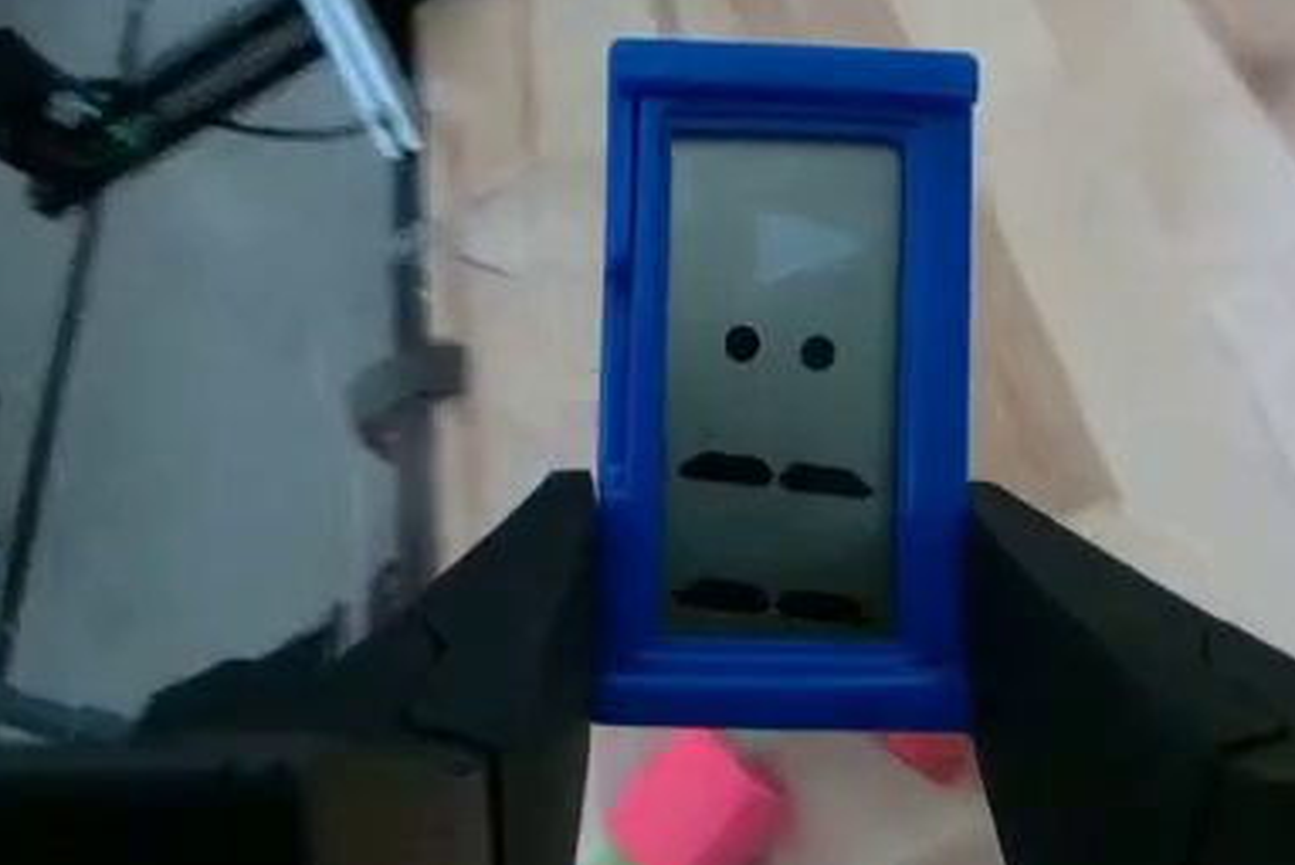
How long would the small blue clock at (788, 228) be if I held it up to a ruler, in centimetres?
approximately 5.9 cm

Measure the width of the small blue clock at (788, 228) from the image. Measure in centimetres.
approximately 3.3 cm

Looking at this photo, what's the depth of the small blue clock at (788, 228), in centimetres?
approximately 10.3 cm

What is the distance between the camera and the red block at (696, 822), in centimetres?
approximately 28.3 cm

